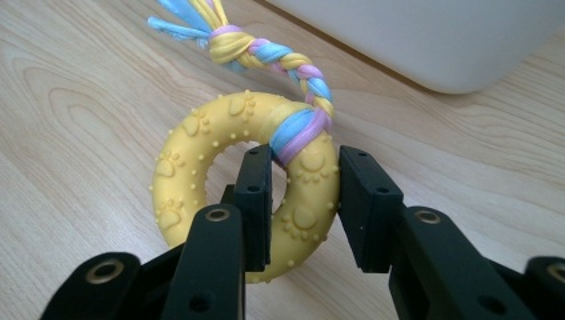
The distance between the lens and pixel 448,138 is 17 centimetres.
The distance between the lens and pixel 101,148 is 18 centimetres.
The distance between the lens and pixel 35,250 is 15 centimetres.
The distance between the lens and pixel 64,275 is 15 centimetres.
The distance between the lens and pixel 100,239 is 16 centimetres.
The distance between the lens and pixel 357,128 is 17 centimetres.
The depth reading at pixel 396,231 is 7 centimetres.
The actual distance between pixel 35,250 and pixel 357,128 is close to 19 centimetres.
